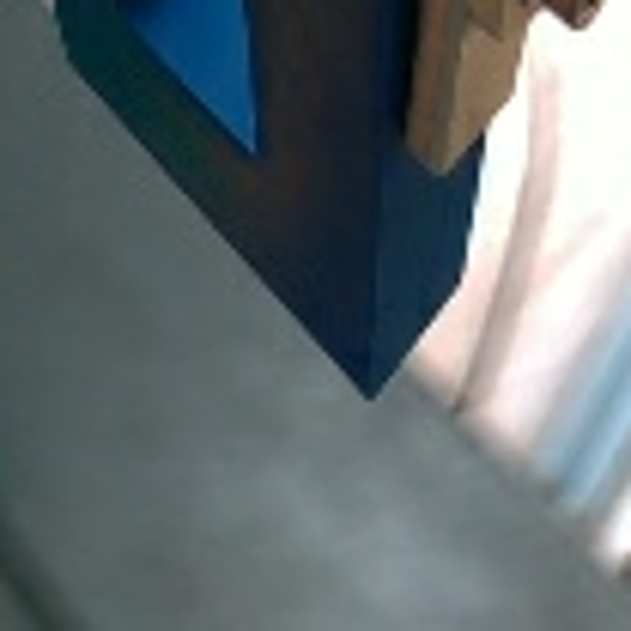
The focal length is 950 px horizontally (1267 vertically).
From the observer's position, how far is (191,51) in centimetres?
18.7

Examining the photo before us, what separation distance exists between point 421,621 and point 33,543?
0.629ft

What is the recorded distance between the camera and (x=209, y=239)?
54.3 centimetres

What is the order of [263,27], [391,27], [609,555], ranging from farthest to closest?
[609,555] → [263,27] → [391,27]

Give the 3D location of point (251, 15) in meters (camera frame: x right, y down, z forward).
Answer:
(-0.010, -0.035, 0.146)

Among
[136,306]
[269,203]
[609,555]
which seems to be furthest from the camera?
[136,306]

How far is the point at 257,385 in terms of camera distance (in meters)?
0.510

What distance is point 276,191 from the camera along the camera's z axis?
0.174 meters

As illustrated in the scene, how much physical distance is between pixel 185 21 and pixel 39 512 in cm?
33.3

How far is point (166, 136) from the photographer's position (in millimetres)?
201

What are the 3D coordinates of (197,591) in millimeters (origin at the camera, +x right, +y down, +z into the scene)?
(-57, 99, 466)

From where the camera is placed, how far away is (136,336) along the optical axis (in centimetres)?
51.9

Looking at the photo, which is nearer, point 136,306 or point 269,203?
point 269,203

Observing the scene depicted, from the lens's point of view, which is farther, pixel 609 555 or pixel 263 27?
pixel 609 555

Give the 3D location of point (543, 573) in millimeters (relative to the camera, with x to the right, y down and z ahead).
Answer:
(112, 95, 479)

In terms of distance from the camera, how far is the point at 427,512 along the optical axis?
0.487 metres

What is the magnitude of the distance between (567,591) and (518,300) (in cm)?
14.2

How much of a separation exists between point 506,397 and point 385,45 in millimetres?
460

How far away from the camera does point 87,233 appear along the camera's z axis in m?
0.544

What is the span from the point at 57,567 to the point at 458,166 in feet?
1.169

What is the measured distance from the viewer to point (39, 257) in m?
0.538

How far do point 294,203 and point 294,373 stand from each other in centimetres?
34.5

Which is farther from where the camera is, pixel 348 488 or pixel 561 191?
pixel 561 191
